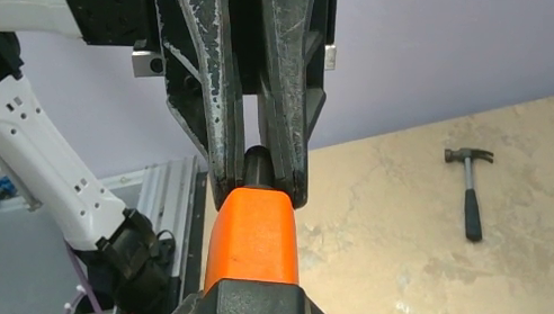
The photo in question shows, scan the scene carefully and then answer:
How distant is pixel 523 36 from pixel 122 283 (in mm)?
669

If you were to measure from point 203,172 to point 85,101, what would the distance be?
0.747ft

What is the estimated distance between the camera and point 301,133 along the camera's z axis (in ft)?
0.412

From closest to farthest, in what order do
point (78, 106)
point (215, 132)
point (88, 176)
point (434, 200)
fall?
point (215, 132)
point (88, 176)
point (434, 200)
point (78, 106)

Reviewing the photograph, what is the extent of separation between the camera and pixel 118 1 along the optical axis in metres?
0.269

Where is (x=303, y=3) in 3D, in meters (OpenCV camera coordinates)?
(0.007, -0.042, 0.138)

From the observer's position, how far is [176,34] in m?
0.171

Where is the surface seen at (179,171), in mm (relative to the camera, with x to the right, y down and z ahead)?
(-172, 26, 850)

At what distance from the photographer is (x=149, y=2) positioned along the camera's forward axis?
0.607 feet

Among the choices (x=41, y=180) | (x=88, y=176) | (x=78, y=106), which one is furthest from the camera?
(x=78, y=106)

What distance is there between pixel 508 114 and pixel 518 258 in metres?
0.285

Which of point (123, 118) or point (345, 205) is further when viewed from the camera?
point (123, 118)

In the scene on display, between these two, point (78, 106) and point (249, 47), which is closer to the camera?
point (249, 47)

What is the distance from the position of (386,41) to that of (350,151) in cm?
17.6

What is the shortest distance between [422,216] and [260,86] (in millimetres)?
566

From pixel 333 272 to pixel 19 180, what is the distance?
380mm

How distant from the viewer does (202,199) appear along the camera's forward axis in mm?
789

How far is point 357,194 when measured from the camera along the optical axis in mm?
716

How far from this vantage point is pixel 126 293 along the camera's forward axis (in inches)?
22.96

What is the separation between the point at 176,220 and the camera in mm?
753

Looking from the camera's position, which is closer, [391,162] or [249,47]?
[249,47]

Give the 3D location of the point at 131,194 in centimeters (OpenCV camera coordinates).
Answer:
(-25.3, 6.5, 83.4)

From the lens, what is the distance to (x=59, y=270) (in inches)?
28.37
